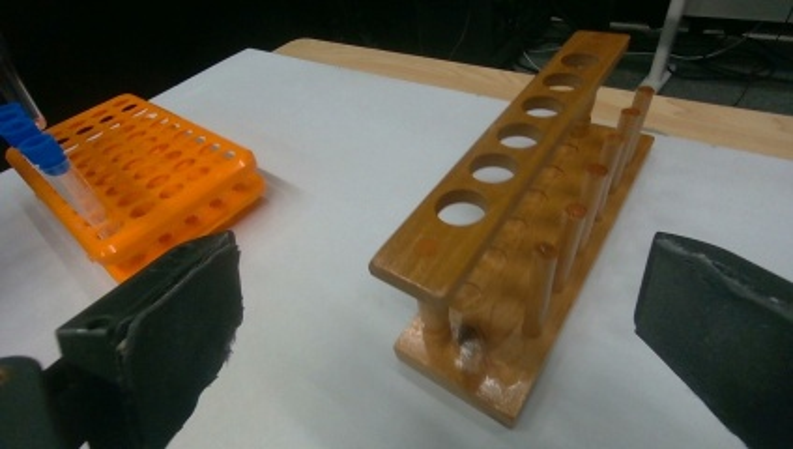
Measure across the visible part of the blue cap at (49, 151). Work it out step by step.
Actual span ≈ 1.5 cm
Edge pixels: (35, 163), (58, 144)
Span in the image = sqrt((58 - 35)^2 + (163 - 144)^2) = 30 px
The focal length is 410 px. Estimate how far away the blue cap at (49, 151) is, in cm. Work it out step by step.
Depth = focal length * actual span / span in the image = 410 * 1.5 / 30 = 20.5 cm
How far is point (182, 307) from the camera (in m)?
0.067
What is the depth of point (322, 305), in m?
0.255
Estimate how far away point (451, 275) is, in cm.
15.0
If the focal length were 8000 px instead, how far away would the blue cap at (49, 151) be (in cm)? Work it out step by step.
Depth = focal length * actual span / span in the image = 8000 * 1.5 / 30 = 400.0 cm
